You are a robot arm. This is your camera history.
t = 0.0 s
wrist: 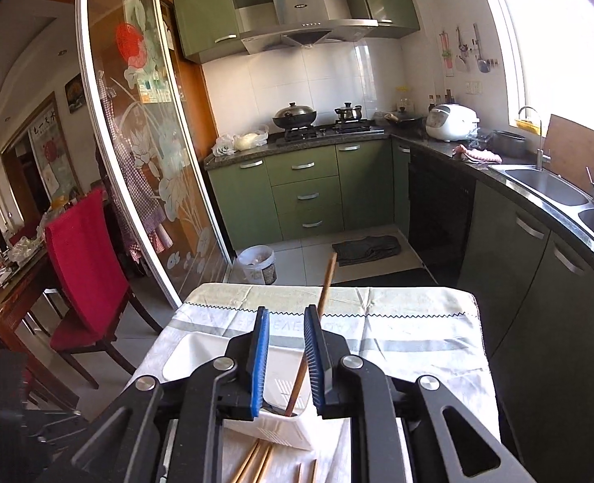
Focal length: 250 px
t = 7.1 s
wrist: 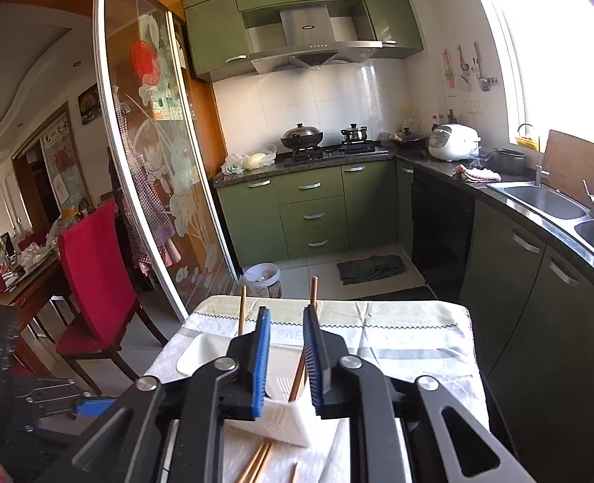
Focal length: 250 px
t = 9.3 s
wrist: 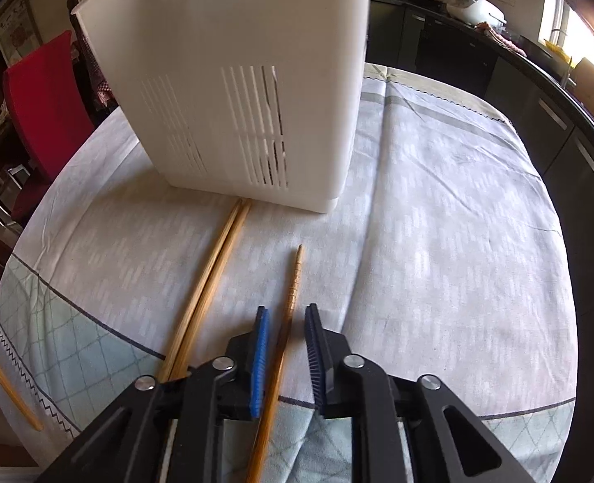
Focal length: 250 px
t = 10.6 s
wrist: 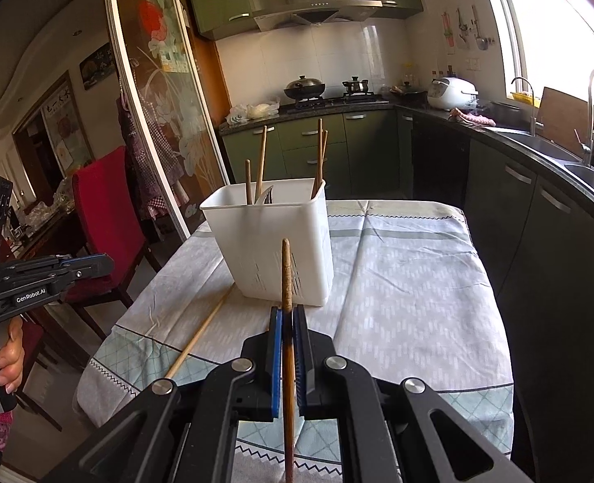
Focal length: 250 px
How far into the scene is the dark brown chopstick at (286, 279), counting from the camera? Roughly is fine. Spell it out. fourteen centimetres
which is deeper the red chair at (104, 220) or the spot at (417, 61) the spot at (417, 61)
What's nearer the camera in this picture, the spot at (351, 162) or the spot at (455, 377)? the spot at (455, 377)
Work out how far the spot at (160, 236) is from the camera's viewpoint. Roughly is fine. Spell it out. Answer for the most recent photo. two hundred twelve centimetres
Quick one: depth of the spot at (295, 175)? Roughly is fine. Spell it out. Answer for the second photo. one hundred sixty-seven centimetres
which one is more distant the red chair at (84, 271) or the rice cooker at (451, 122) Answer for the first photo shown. the rice cooker
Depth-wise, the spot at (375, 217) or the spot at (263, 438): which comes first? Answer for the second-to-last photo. the spot at (263, 438)
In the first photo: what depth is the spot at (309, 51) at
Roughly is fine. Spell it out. one hundred sixty-six centimetres
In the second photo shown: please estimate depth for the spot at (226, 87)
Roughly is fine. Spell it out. one hundred eighty-five centimetres
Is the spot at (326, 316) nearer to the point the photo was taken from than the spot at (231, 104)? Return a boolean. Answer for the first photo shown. true
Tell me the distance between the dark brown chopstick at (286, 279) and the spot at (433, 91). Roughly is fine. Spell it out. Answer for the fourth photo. one hundred sixty-five centimetres
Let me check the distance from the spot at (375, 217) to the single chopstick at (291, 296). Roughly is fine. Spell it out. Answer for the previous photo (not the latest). seven centimetres
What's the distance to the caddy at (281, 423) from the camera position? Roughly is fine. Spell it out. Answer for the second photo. twenty-one centimetres
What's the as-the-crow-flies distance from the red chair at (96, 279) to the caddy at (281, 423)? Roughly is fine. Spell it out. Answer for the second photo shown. one hundred nine centimetres
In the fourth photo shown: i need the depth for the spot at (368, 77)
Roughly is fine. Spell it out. one hundred eighty-five centimetres
